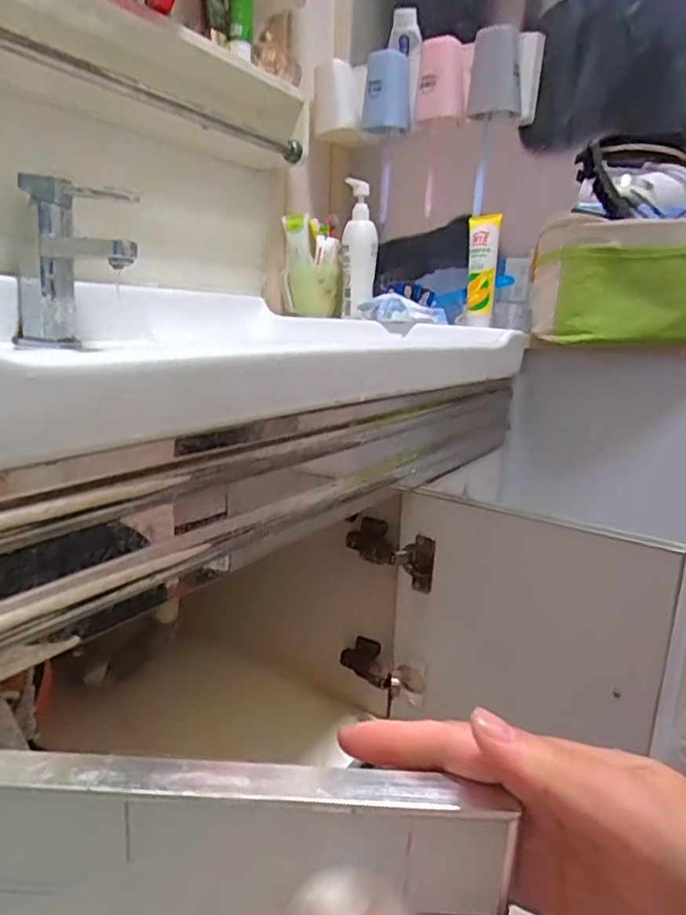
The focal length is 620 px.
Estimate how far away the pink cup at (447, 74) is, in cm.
88.8
